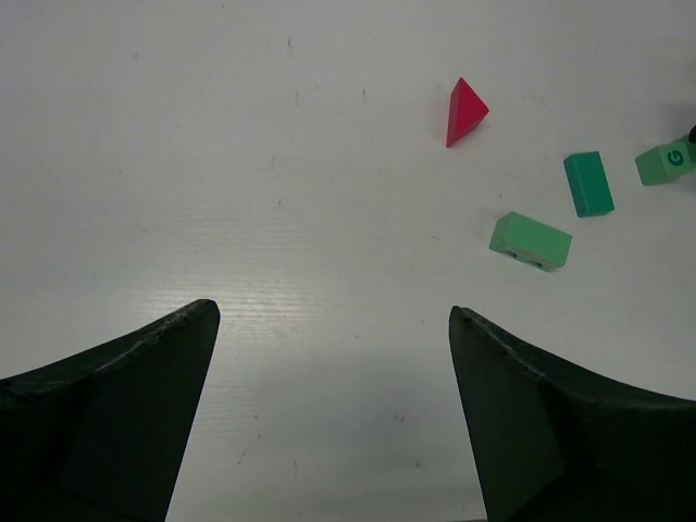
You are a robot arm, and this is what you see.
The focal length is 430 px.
### Is point (127, 276) farther from the camera than point (492, 42), or is it the other way around?
Point (492, 42).

### Is point (658, 211) farther from the camera than point (239, 375), or is it the other way around?
Point (658, 211).

### Is point (665, 47) farther from the camera than point (475, 287), or is it the other way around?
Point (665, 47).

